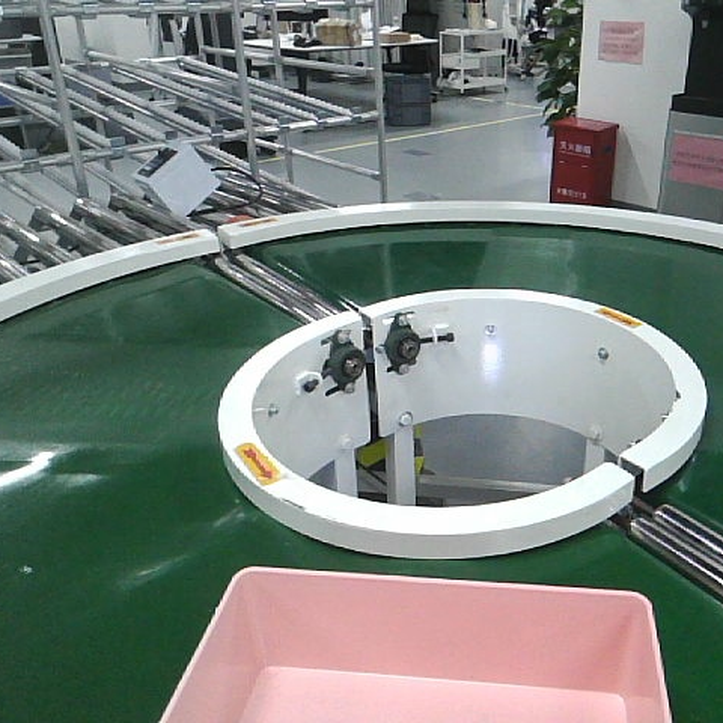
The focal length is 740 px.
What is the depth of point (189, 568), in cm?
73.7
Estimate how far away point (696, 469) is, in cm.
88.3
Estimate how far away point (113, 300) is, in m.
1.374
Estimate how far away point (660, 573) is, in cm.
73.4
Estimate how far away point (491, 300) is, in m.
1.244
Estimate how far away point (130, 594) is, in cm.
70.8
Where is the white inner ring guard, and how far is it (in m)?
(607, 377), 1.191 m
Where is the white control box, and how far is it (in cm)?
(178, 175), 191.3 cm
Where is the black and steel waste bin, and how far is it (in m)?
(716, 145), 3.182 m
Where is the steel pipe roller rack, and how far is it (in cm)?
(74, 112), 202.9 cm
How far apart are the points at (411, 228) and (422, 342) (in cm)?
54.8
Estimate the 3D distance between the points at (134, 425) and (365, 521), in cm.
41.2
